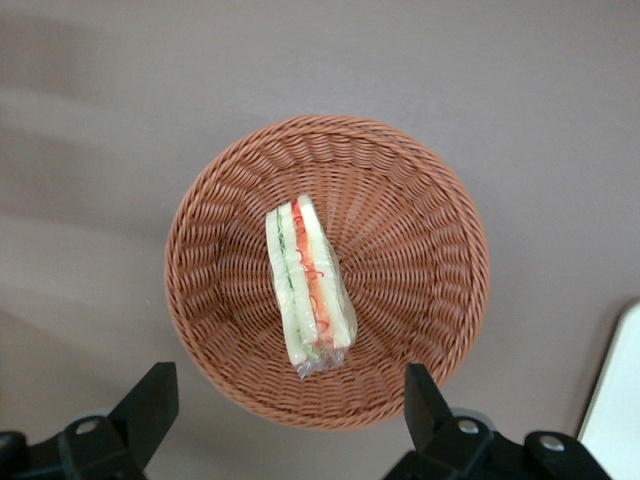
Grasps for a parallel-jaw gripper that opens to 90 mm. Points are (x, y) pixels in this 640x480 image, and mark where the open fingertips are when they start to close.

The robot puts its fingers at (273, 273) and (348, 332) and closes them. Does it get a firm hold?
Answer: No

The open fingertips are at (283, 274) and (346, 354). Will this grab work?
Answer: No

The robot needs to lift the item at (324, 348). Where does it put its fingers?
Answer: [[265, 312], [358, 293]]

